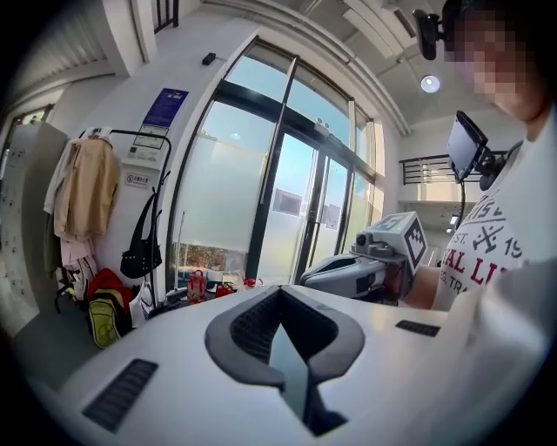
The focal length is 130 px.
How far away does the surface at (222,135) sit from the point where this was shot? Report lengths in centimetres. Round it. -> 139 cm
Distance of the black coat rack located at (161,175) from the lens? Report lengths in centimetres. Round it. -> 74 cm
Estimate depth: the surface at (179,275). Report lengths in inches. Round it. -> 52 in
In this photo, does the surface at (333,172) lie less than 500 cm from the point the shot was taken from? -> yes
